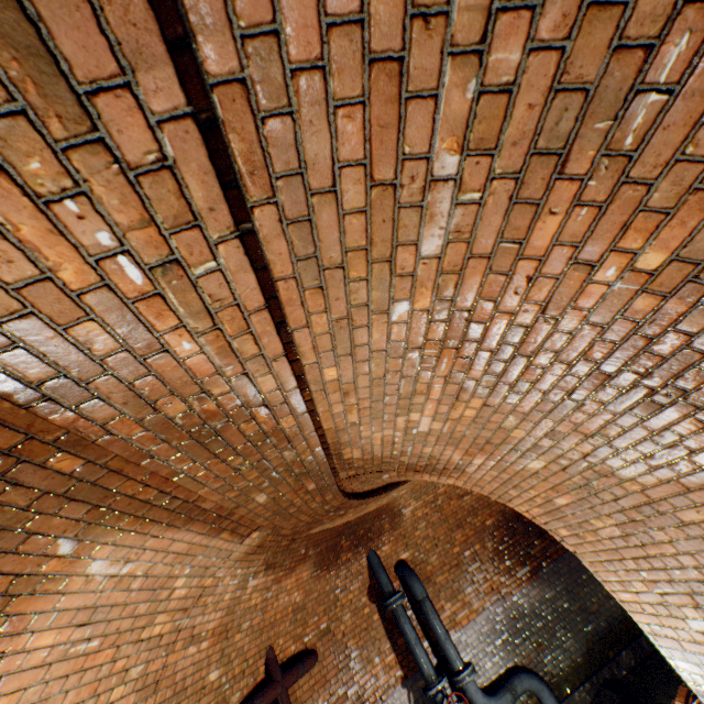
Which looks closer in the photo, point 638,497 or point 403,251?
point 403,251

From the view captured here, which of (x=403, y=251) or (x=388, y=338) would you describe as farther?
(x=388, y=338)

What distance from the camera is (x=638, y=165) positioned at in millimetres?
988

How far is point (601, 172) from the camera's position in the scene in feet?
3.35

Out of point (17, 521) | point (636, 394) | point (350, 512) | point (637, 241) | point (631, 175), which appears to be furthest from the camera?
point (350, 512)

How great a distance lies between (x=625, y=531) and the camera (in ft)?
8.80

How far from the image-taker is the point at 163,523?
2.31 meters

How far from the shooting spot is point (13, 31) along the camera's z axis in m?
0.55

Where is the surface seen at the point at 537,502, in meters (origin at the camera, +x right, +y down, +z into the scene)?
(1.76, 1.43, 3.35)

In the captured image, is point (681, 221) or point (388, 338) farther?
point (388, 338)

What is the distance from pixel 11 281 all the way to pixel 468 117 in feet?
3.91

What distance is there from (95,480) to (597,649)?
9.20 m

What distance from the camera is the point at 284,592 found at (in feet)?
17.5

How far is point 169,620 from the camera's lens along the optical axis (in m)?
3.05

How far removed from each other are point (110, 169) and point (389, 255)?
0.88m

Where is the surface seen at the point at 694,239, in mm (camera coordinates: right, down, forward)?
(1076, -354, 1105)

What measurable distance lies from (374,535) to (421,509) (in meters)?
1.14

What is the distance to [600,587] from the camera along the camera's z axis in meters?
7.16

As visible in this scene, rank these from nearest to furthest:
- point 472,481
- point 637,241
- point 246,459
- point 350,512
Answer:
point 637,241 < point 246,459 < point 472,481 < point 350,512

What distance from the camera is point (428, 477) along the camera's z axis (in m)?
4.15

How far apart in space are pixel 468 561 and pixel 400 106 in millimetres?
8541

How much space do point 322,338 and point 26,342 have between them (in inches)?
41.4

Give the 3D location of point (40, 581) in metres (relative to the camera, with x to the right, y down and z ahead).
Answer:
(-1.51, 1.11, 1.71)
